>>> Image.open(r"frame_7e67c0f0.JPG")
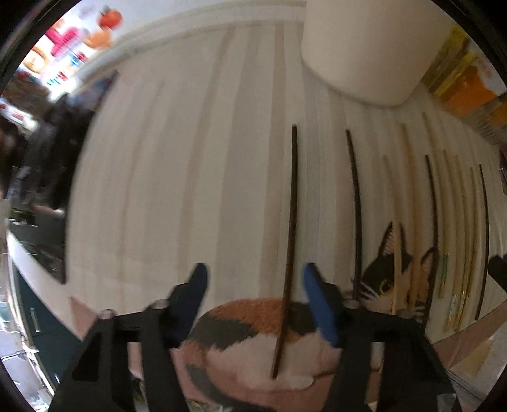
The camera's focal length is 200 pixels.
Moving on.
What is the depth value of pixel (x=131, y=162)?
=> 16.7 centimetres
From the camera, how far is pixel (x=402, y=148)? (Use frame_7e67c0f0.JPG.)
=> 14.4 centimetres
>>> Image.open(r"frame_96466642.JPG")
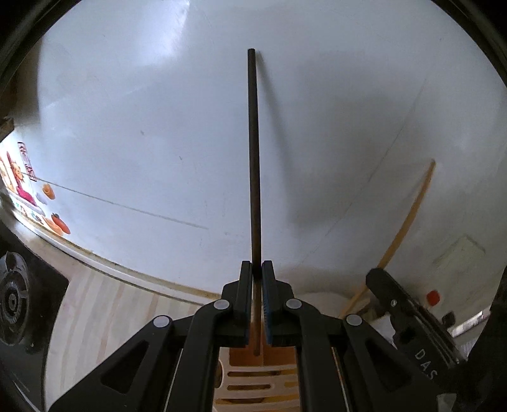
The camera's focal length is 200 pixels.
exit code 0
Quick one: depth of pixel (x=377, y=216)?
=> 16.7 centimetres
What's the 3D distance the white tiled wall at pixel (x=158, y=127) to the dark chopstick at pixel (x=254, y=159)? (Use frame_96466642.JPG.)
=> 7.4 centimetres
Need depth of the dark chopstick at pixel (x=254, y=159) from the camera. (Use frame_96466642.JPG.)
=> 10.5 centimetres
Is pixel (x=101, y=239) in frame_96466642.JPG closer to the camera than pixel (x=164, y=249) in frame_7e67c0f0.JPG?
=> no
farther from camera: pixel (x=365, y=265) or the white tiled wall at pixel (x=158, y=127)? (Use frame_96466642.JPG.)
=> pixel (x=365, y=265)
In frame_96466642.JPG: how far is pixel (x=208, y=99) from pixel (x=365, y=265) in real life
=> 26.9 centimetres
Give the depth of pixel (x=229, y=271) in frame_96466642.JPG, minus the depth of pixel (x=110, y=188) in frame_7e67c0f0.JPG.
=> 8.6 centimetres
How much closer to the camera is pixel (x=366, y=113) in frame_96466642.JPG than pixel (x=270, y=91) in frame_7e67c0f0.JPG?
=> 5.9 centimetres
